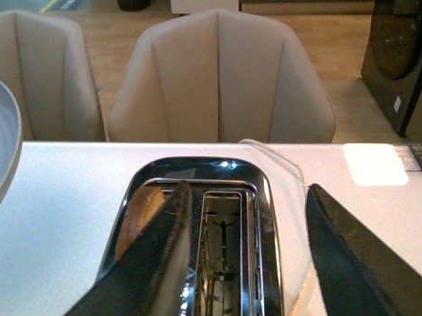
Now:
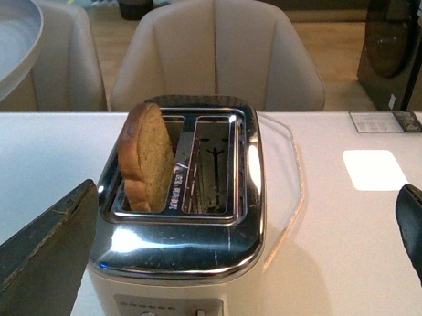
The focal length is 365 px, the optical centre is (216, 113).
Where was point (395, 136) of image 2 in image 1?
[413, 176]
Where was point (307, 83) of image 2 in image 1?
[316, 109]
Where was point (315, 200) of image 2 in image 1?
hidden
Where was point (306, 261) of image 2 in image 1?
out of view
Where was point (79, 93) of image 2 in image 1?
[75, 115]
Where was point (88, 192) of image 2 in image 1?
on the gripper
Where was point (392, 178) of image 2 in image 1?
[410, 228]
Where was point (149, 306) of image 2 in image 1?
out of view
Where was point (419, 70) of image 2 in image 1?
out of view
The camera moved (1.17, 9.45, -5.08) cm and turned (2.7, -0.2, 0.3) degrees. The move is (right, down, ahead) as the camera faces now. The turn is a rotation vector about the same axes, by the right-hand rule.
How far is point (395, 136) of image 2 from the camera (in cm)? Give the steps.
Same point in image 1: (413, 176)
Lens distortion: small
Corrected for the turn = (413, 176) rotated by (-2.7, 0.2, -0.3) degrees = (417, 193)
Shift in y = 193 - 136 = 57 px
Pixels from centre = 193 - 113 = 80 px
Depth = (focal length * move down - pixels from centre * move ahead) / shift = (365 * 9.45 - 80 * (-5.08)) / 57 = (3449.25 - (-406.4)) / 57 = 3855.65 / 57 = 67.6 cm
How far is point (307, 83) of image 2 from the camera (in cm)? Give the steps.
Same point in image 1: (316, 109)
Lens distortion: small
Corrected for the turn = (316, 109) rotated by (-2.7, 0.2, -0.3) degrees = (317, 126)
Shift in y = 126 - 83 = 43 px
Pixels from centre = 126 - 113 = 13 px
Depth = (focal length * move down - pixels from centre * move ahead) / shift = (365 * 9.45 - 13 * (-5.08)) / 43 = (3449.25 - (-66.04)) / 43 = 3515.29 / 43 = 81.8 cm
